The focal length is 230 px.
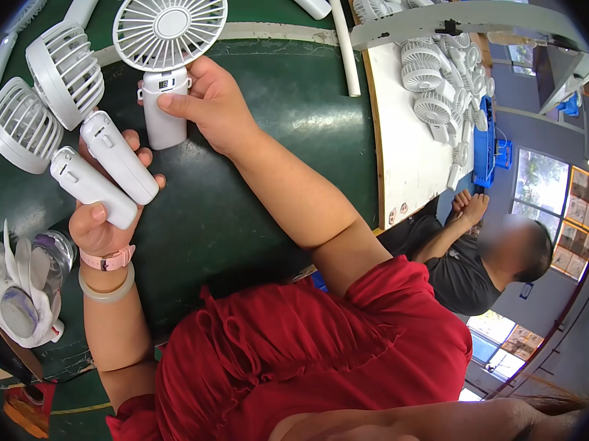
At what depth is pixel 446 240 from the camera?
2.074 feet

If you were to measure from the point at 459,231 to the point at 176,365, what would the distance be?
82.0 centimetres

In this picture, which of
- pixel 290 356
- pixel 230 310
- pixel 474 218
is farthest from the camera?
pixel 474 218

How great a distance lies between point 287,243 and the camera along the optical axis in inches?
14.13

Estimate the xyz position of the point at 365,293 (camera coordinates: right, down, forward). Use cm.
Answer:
(7.5, 7.7, 22.3)

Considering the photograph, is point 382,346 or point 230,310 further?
point 230,310

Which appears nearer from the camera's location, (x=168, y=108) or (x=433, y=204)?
(x=168, y=108)

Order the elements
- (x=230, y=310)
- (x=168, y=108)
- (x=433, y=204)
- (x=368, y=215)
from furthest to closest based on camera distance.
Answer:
(x=433, y=204), (x=368, y=215), (x=230, y=310), (x=168, y=108)

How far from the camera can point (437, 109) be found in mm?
367

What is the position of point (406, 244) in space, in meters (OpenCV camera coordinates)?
(0.406, 0.085, 0.747)

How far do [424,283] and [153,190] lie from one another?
29.6cm

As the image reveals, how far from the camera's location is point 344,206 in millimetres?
315

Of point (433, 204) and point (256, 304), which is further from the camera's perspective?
point (433, 204)

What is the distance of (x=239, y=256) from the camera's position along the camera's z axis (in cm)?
32.5

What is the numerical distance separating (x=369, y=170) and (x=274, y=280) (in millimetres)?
276

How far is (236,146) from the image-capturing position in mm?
209

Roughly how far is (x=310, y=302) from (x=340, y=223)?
4.90 inches

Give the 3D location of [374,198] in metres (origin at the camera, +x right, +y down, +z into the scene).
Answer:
(0.167, -0.047, 0.453)

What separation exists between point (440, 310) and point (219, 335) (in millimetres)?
226

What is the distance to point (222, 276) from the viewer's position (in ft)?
1.05

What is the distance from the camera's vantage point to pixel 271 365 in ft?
0.58

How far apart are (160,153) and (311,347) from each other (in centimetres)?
26.5

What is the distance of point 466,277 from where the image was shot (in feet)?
1.81
